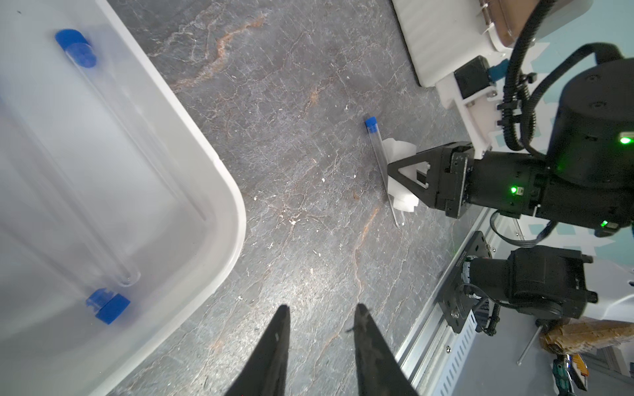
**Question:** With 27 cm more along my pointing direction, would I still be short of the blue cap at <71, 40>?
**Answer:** no

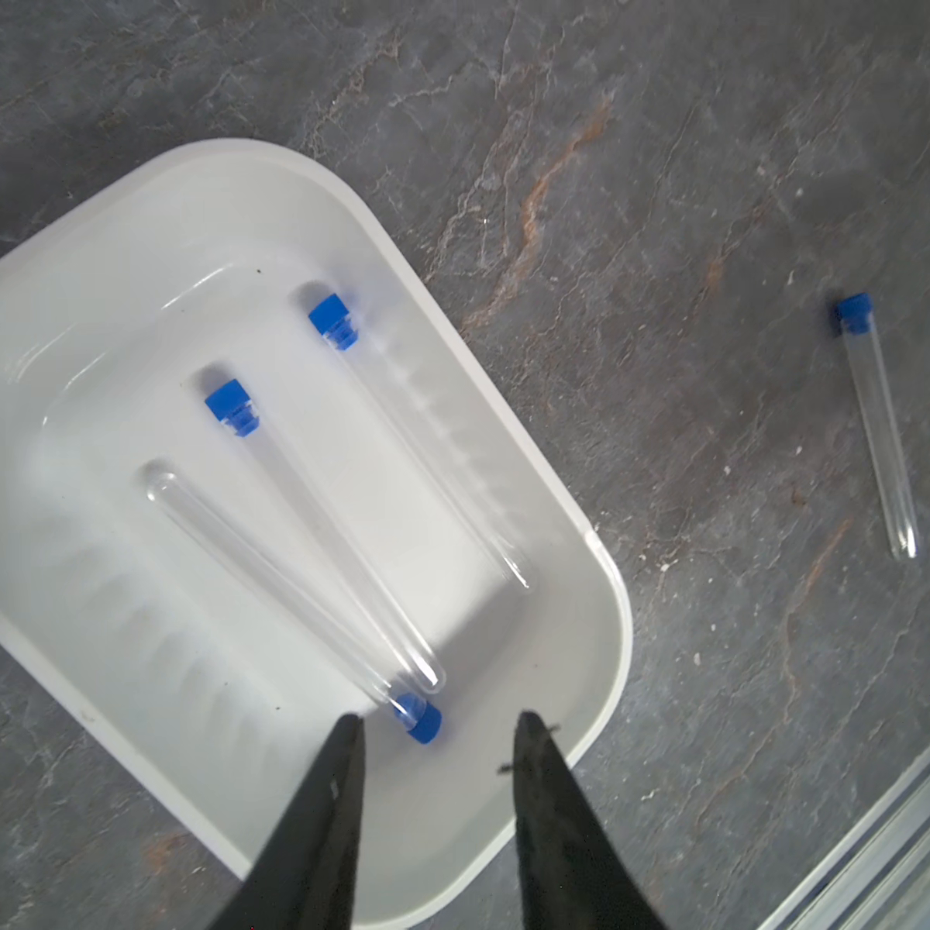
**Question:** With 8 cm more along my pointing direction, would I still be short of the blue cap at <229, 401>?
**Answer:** yes

